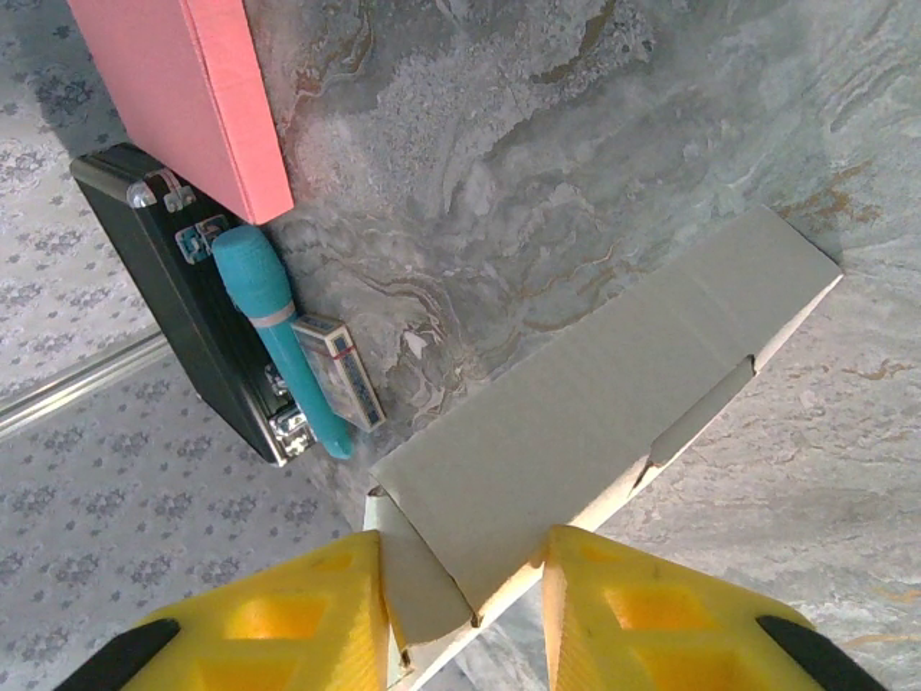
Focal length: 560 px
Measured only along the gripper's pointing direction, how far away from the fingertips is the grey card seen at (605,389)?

2.7 centimeters

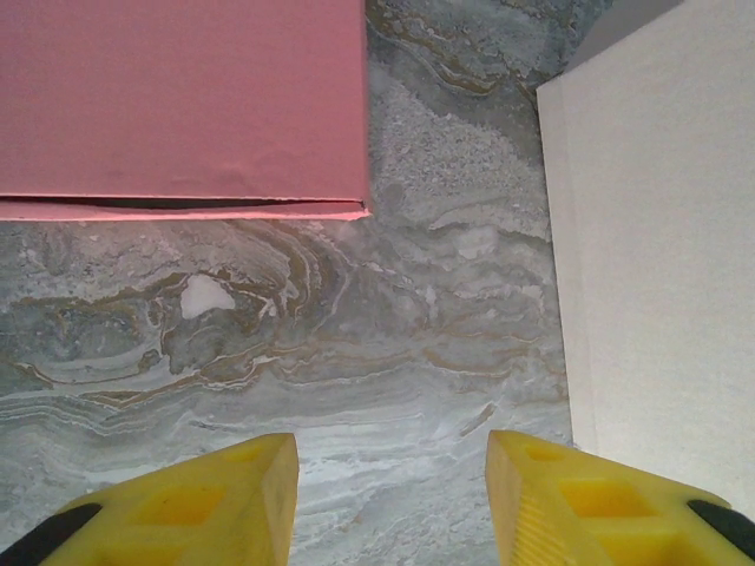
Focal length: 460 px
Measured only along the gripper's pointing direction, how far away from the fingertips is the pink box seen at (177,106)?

10.5 centimeters

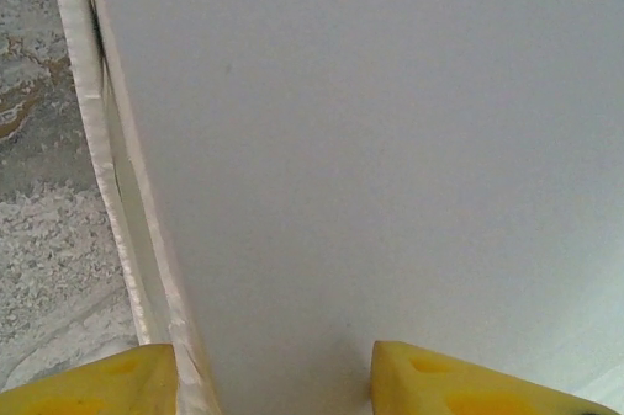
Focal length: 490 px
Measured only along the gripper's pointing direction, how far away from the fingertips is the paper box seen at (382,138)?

3.7 centimeters

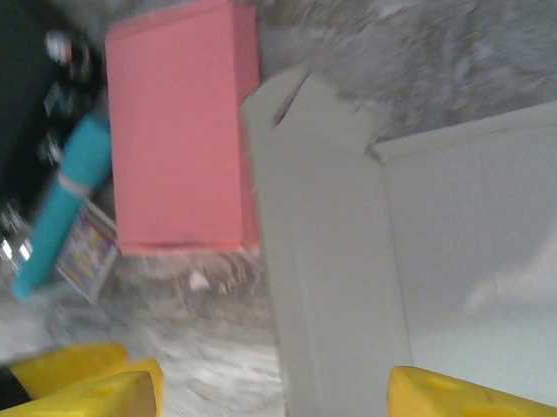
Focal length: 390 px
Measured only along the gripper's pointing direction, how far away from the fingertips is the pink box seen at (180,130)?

26.7 centimeters

